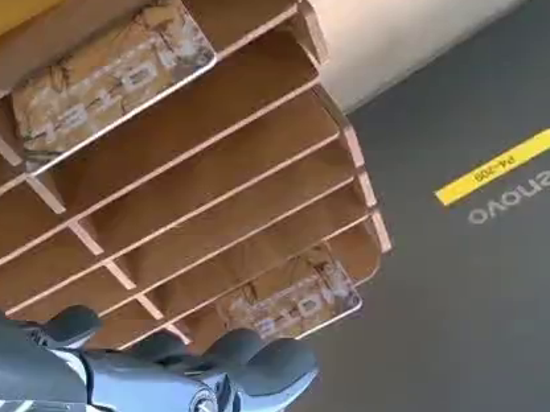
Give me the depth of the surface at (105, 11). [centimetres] Somewhere near 15.9 cm.
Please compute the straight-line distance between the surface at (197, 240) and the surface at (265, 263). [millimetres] It comes to 33 mm.
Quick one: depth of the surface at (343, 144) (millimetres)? 218 mm from the camera.
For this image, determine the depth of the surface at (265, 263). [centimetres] 24.2 cm from the camera.
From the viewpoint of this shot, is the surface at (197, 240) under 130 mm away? no
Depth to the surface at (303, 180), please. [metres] Roughly 0.226 m from the viewpoint.
